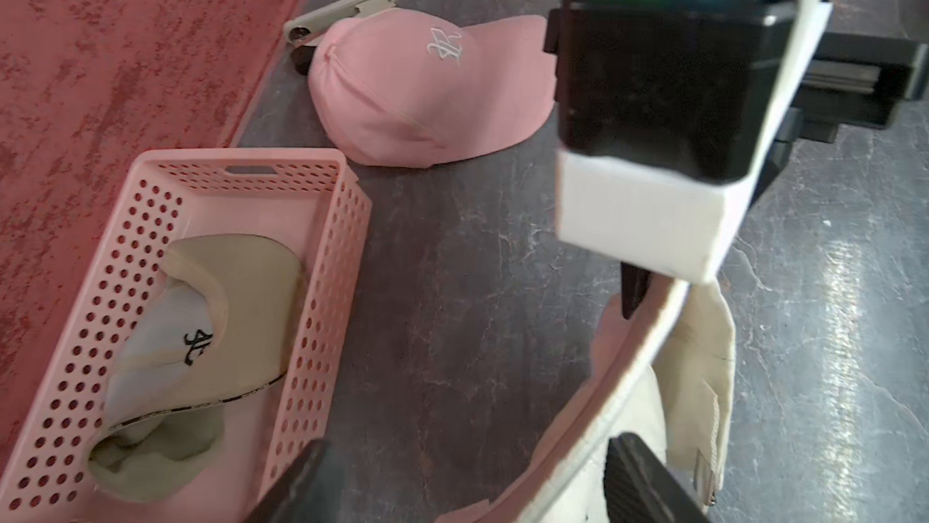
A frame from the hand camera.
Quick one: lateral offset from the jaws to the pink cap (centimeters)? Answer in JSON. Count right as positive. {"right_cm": -4.5}
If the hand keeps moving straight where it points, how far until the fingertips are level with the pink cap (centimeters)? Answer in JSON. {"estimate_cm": 37.7}
